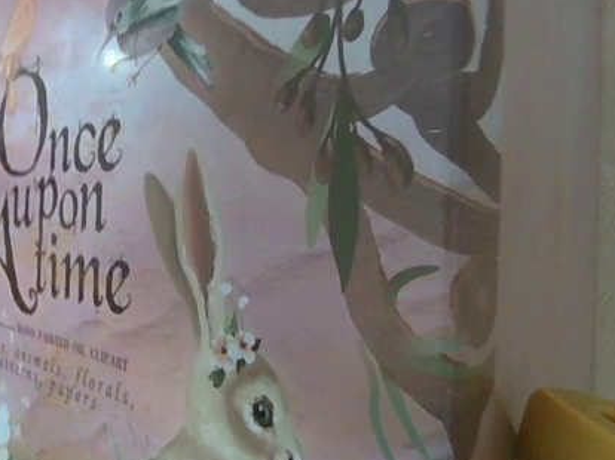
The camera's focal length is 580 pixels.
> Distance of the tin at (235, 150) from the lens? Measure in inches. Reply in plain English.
3.9 inches.
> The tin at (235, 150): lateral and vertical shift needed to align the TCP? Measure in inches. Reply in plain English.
The move is 0.0 inches to the right and 1.5 inches up.
